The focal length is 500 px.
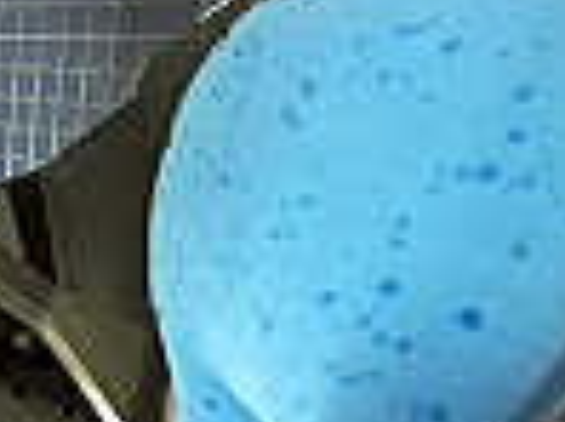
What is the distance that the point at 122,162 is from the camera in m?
0.516

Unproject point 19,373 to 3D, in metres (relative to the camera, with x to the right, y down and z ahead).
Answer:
(-0.146, 0.091, 0.262)

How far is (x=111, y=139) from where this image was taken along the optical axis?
1.735ft

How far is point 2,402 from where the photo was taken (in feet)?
0.844

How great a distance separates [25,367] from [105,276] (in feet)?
0.782

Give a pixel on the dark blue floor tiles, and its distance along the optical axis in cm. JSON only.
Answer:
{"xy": [19, 65], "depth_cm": 81.1}

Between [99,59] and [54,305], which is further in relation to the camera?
[99,59]

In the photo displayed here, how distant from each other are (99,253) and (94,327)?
229 mm

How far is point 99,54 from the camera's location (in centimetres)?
76.0

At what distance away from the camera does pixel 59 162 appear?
1.815 ft

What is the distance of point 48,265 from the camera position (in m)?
0.511

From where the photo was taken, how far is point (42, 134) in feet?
2.624

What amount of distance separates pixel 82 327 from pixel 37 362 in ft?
0.108

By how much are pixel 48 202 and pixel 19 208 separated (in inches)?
1.21

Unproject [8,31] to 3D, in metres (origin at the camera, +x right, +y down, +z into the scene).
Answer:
(-0.461, -0.303, 0.818)

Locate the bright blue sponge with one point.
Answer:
(419, 225)

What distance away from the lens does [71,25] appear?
2.544 feet
